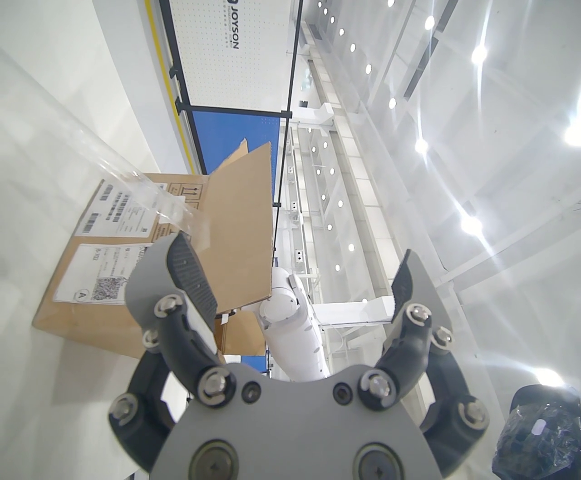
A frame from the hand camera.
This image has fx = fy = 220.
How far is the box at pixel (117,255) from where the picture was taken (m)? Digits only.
0.257
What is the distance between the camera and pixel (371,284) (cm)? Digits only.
546.5
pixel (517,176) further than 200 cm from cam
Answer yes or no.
yes
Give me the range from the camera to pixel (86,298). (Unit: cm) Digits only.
22.7
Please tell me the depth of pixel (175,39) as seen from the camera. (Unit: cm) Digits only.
171.2
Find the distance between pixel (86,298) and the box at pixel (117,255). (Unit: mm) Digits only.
56
